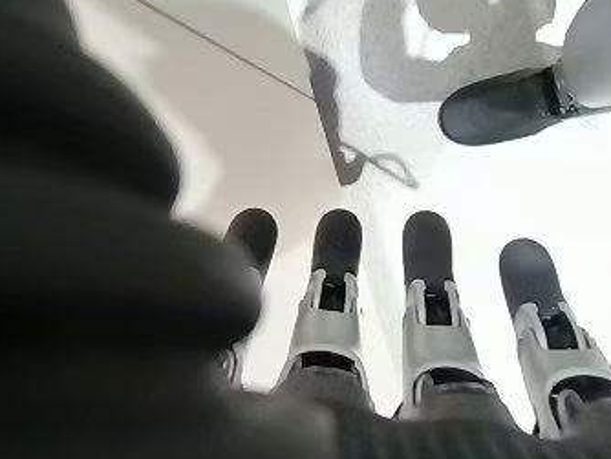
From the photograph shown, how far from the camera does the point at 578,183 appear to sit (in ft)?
1.708

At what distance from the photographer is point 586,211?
1.706 feet

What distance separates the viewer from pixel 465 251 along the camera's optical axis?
1.800ft

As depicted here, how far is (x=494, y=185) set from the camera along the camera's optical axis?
1.769 ft

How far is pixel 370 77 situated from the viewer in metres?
0.561

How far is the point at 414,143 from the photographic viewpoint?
0.554 meters

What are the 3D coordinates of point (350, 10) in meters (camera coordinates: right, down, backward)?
(0.046, -0.228, -0.563)

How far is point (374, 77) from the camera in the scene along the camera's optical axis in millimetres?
560

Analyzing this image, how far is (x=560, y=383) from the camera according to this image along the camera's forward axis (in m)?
0.087

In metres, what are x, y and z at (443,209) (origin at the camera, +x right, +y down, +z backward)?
(0.141, -0.020, -0.551)

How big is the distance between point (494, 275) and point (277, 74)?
0.974 ft

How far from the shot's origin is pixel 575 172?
52.1 cm

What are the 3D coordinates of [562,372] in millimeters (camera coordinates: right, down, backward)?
(42, 23, -89)
